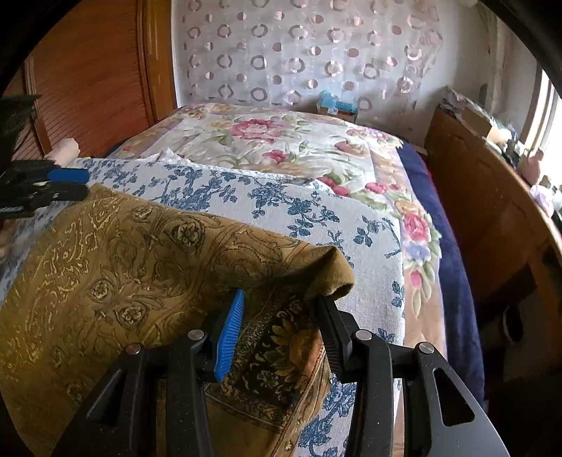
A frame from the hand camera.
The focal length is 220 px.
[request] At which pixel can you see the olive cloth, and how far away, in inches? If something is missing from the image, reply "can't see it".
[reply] column 147, row 253, 5 inches
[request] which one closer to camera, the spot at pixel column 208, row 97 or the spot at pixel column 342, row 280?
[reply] That's the spot at pixel column 342, row 280.
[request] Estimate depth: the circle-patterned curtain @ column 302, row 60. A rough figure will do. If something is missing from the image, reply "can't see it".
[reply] Around 53 inches.
